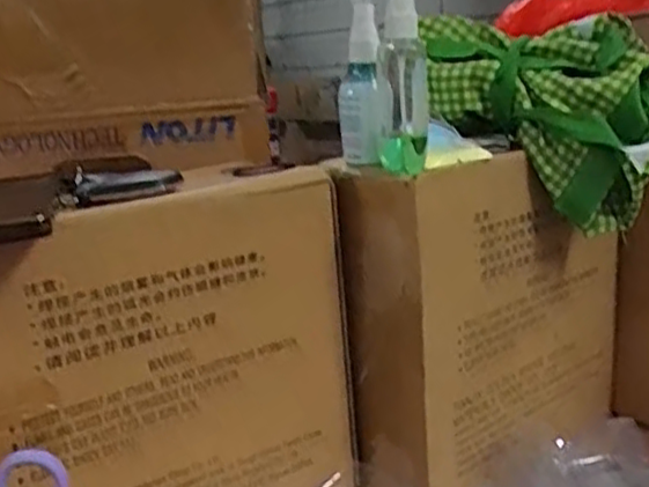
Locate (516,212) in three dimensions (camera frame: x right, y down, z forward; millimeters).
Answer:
(151, -25, 626)

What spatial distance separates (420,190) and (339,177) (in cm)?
6.6

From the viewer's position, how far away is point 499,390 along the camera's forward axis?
2.123 ft

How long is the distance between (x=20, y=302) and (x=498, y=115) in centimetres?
40.5

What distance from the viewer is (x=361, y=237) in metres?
0.587

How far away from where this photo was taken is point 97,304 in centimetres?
49.1

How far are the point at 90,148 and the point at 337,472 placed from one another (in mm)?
377

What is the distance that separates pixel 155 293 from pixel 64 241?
0.074 m

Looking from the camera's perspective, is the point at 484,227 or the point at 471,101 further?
the point at 471,101

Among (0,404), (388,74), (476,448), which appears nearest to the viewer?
(0,404)

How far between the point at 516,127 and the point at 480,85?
0.154 ft

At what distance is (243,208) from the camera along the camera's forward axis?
0.551 m

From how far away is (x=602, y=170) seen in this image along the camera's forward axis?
0.614m

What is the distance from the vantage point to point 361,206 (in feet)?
1.902

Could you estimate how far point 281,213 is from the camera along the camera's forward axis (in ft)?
1.848

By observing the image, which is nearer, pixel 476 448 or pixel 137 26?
pixel 476 448

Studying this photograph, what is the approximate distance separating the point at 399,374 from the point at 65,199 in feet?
0.889

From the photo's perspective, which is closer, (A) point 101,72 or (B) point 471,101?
(B) point 471,101

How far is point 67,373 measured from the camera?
19.37 inches

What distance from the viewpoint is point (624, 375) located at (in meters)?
0.755

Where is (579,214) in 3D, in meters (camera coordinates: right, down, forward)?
(0.201, -0.023, 0.627)

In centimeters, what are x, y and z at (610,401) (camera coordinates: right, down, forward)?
(27.6, 15.3, 76.8)

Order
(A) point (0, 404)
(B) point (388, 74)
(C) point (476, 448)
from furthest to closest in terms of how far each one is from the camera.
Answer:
(C) point (476, 448)
(B) point (388, 74)
(A) point (0, 404)
